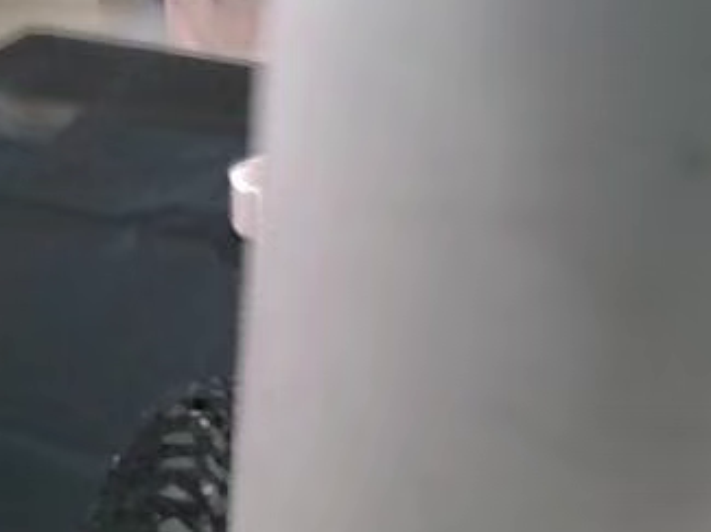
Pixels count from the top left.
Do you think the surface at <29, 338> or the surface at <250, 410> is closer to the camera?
The surface at <250, 410>.
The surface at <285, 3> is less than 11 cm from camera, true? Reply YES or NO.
YES.
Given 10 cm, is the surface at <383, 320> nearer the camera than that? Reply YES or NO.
YES.
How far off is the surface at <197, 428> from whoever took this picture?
7.7 cm.
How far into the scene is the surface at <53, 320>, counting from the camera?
45.4 cm.
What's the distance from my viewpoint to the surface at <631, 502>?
5.1 cm.
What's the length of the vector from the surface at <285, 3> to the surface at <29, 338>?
42.1 cm.
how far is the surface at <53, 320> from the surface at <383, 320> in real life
43.4 cm.
